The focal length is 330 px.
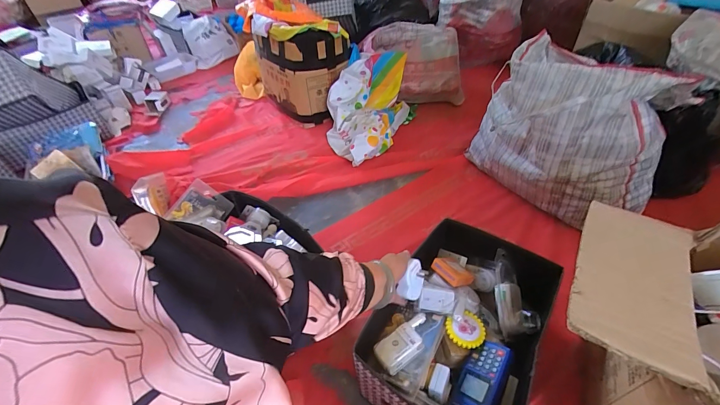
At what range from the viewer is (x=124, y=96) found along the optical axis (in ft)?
6.037

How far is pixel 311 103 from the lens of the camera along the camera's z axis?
150.1cm

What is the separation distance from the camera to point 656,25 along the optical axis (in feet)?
4.040

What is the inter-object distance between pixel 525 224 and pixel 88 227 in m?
1.113

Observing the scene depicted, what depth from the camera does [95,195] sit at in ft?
0.508

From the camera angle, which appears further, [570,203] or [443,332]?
[570,203]

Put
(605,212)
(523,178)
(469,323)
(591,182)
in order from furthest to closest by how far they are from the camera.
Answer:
(523,178)
(591,182)
(469,323)
(605,212)

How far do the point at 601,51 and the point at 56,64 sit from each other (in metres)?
2.711

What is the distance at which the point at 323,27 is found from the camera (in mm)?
1313

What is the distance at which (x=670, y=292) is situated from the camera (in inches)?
18.89

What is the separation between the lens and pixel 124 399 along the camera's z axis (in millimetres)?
137

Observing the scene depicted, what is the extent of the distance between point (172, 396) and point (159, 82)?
2477mm

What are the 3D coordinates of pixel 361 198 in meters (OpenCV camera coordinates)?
(0.005, -0.013, 1.179)

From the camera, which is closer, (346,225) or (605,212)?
(605,212)

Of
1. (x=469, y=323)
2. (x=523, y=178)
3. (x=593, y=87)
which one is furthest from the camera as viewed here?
(x=523, y=178)

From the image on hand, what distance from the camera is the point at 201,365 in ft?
0.565

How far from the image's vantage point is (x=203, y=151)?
150.3 cm

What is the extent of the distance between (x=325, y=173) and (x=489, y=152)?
59.0 centimetres

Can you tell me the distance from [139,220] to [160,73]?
2.501 m

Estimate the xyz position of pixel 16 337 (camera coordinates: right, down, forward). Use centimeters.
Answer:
(-11.6, 4.5, 11.1)

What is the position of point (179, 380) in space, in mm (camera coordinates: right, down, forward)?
(-87, 86, 159)

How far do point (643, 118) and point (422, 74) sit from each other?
894 mm
